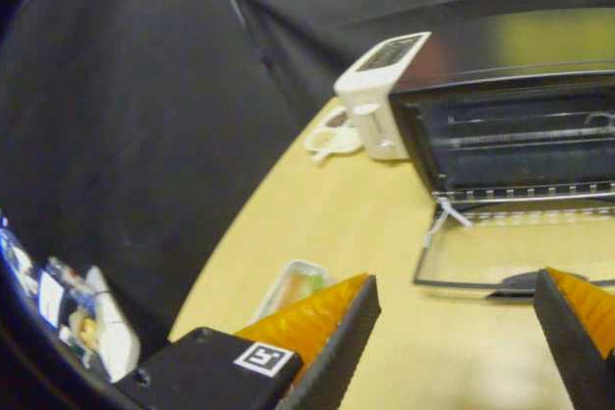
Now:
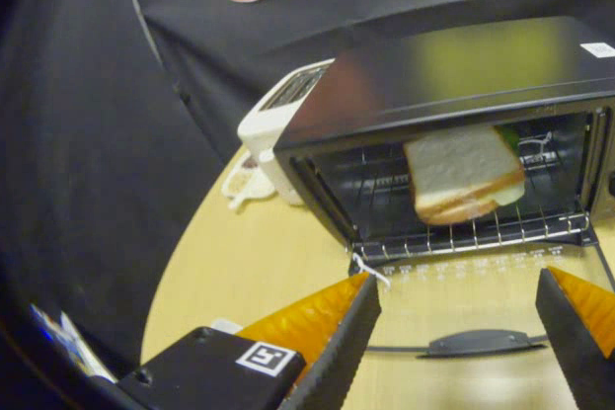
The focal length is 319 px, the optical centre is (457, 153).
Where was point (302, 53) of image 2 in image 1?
[383, 29]
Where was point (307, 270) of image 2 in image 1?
[388, 217]
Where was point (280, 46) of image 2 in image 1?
[367, 20]
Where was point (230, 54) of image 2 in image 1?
[317, 25]
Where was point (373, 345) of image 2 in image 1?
[444, 284]
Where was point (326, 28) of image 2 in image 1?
[413, 6]
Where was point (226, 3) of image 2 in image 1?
out of view
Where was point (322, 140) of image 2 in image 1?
[435, 91]
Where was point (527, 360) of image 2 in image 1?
hidden
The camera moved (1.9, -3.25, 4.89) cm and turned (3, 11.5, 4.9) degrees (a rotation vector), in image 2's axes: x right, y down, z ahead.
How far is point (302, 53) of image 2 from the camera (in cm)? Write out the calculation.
Match in image 1: (383, 29)
Lens distortion: too large to triangulate
Depth by eye: about 62.4 cm
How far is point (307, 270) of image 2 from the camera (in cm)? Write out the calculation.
Match in image 1: (388, 217)
Lens distortion: too large to triangulate
Depth by eye: about 33.0 cm
